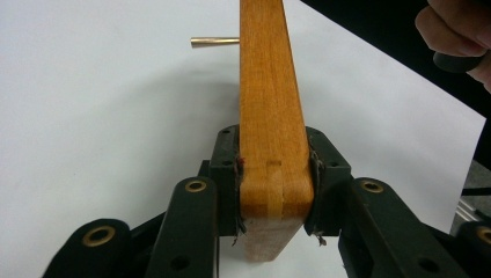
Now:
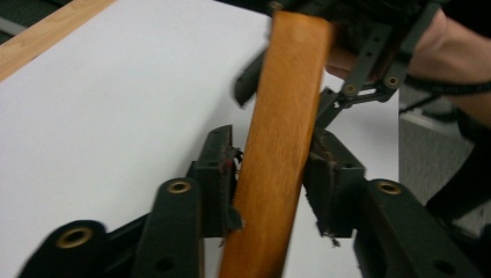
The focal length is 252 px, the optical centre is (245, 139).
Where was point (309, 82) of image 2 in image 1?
moved
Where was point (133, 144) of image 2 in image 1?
[110, 85]
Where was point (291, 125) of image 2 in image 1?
moved
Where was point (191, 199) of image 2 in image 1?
on the gripper
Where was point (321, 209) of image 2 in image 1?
on the gripper
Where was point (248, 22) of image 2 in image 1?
[310, 21]
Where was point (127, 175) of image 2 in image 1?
[80, 115]
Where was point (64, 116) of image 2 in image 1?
[58, 29]
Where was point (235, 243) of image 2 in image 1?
on the gripper
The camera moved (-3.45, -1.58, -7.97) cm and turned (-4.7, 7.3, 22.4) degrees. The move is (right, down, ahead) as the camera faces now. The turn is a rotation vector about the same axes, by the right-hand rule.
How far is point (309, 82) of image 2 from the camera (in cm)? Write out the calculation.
In image 1: it moved, so can't triangulate
Depth by eye ~ 9.1 cm
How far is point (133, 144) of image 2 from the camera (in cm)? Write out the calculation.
In image 1: (110, 85)
Lens distortion: small
Corrected for the turn = (110, 85) rotated by (4.7, -7.3, -22.4) degrees = (48, 126)
Disparity in x = 48 - 133 = -85 px
Pixels from centre = 48 - 245 = -197 px
Depth = (focal length * move right - pixels from centre * move ahead) / disparity = (252 * (-3.45) - (-197) * (-7.97)) / (-85) = (-869.4 - 1570.09) / (-85) = -2439.49 / (-85) = 28.7 cm
